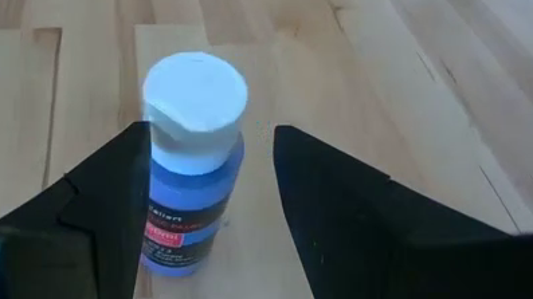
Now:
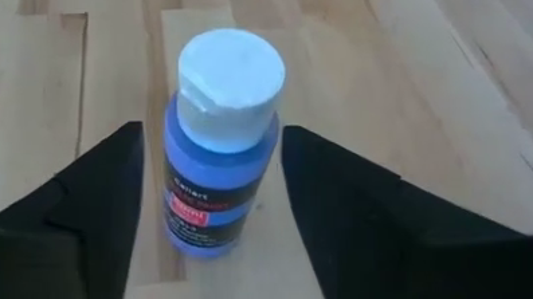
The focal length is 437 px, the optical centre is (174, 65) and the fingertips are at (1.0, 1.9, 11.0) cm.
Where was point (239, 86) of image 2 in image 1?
[204, 109]
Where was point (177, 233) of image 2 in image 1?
[151, 257]
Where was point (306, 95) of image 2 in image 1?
[276, 110]
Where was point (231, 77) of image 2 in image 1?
[196, 101]
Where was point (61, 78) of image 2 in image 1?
[32, 94]
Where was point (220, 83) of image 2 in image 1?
[186, 108]
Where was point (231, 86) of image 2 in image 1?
[197, 110]
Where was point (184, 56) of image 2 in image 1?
[150, 79]
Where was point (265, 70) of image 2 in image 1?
[228, 93]
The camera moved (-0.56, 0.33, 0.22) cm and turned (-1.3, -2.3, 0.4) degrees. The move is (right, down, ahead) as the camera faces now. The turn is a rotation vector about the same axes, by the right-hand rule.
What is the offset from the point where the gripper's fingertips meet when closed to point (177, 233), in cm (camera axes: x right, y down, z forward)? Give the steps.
Match in image 1: (151, 257)
Lens distortion: small, but the parallax is too slight for a reliable depth
Depth by eye: about 15.9 cm
Right of the camera = (x - centre x) * depth / focal length = (177 - 174) * 15.9 / 437 = 0.1 cm
Down from the camera = (y - centre y) * depth / focal length = (233 - 65) * 15.9 / 437 = 6.1 cm
From the fingertips = (right, down, depth) - fingertips = (0.1, 6.1, 15.9) - (1.0, 1.9, 11.0) = (-0.9, 4.2, 4.9) cm
Would closing now pinch that exact spot? no
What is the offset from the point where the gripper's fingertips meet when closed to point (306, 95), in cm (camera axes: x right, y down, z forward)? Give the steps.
Match in image 1: (276, 110)
Lens distortion: small, but the parallax is too slight for a reliable depth
Depth by eye: about 22.7 cm
Right of the camera = (x - centre x) * depth / focal length = (306 - 174) * 22.7 / 437 = 6.9 cm
Down from the camera = (y - centre y) * depth / focal length = (95 - 65) * 22.7 / 437 = 1.6 cm
From the fingertips = (right, down, depth) - fingertips = (6.9, 1.6, 22.7) - (1.0, 1.9, 11.0) = (5.9, -0.3, 11.7) cm
Would closing now pinch that exact spot? no
